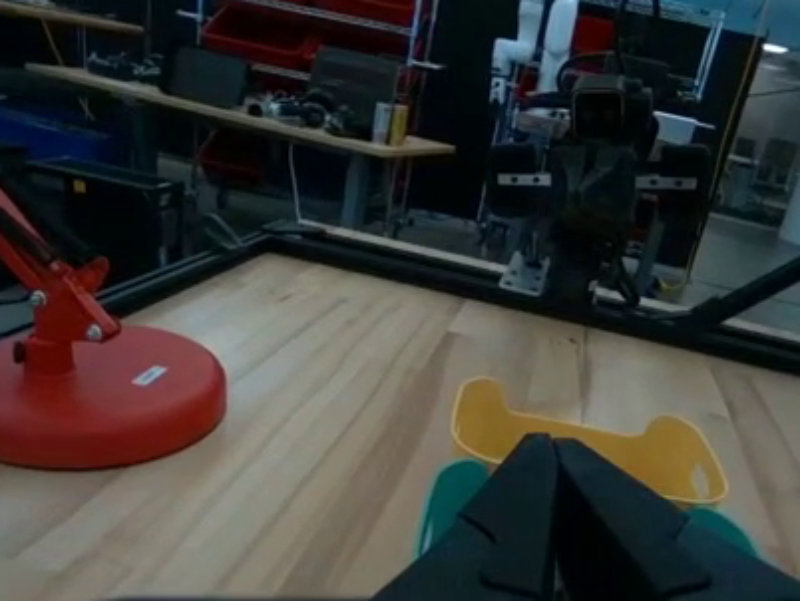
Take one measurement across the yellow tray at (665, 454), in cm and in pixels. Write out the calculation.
True size: about 15.8 cm
Opposite edges: (455, 413), (722, 471)
Size in pixels = sqrt((722 - 455)^2 + (471 - 413)^2) = 273 px
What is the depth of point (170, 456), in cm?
38.0
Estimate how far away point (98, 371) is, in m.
0.396
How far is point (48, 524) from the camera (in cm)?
31.2
